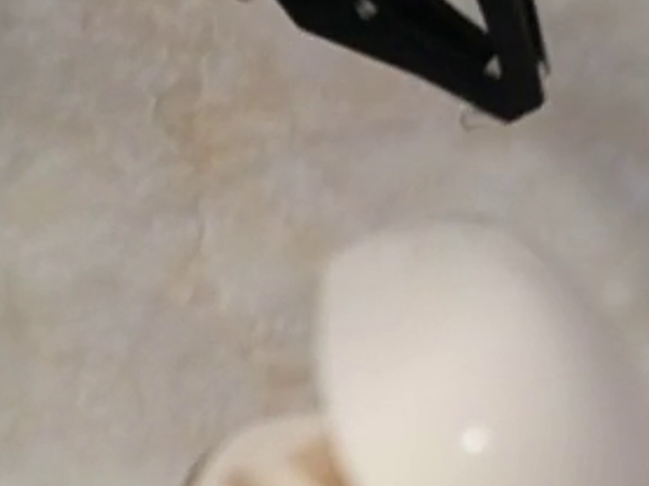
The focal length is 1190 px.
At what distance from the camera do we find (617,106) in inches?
21.52

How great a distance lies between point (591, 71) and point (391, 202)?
128 millimetres

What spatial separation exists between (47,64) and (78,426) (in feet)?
0.85

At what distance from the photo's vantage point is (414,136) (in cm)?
55.4

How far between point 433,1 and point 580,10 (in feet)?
0.96

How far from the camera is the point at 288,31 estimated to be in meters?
0.63

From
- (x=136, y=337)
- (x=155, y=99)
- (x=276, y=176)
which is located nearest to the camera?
(x=136, y=337)

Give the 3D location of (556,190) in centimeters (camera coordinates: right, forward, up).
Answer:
(10.1, 51.4, 2.2)

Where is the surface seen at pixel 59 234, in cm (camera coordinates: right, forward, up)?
(-12.2, 54.5, 0.3)

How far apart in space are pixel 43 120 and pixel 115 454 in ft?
0.74

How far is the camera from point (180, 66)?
625mm

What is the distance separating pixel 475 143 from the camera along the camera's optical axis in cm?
54.5

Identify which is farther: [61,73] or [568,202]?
[61,73]

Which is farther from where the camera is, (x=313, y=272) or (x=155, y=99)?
(x=155, y=99)

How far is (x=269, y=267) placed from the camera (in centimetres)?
50.9

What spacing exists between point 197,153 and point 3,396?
158mm

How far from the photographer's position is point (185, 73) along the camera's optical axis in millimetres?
620

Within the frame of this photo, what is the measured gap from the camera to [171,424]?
0.46m

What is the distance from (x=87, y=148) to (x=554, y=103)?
23.1 cm

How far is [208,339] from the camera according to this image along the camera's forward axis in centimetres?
48.5

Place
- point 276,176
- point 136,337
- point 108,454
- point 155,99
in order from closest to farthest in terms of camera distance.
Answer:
point 108,454, point 136,337, point 276,176, point 155,99

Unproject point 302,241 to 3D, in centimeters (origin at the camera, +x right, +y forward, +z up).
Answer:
(-1.0, 51.7, 0.1)
